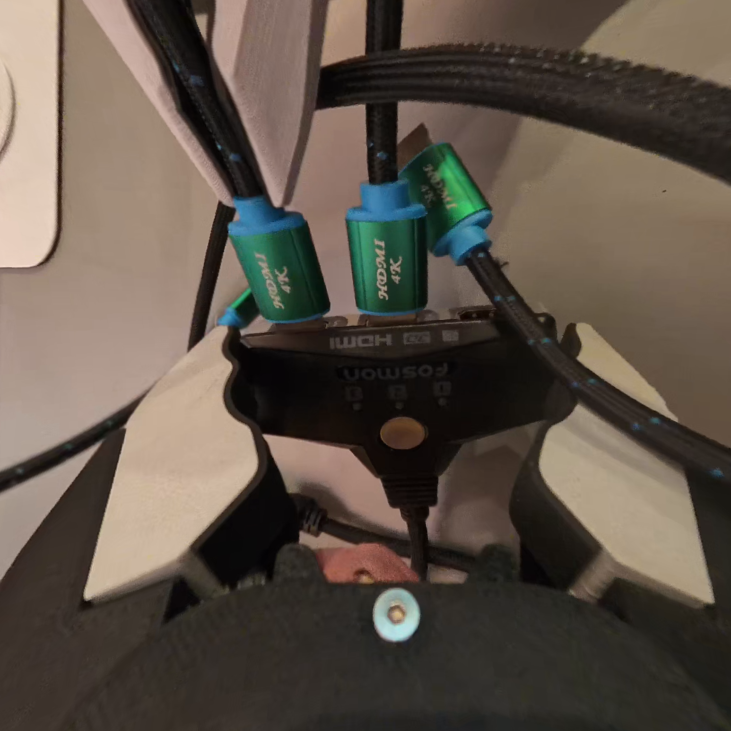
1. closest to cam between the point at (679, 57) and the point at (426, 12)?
The point at (679, 57).
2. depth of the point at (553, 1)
5.7 inches.
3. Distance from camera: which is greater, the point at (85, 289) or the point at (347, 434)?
The point at (85, 289).
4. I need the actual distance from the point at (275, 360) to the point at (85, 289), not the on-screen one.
9.1 inches.
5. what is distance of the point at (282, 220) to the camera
3.8 inches.
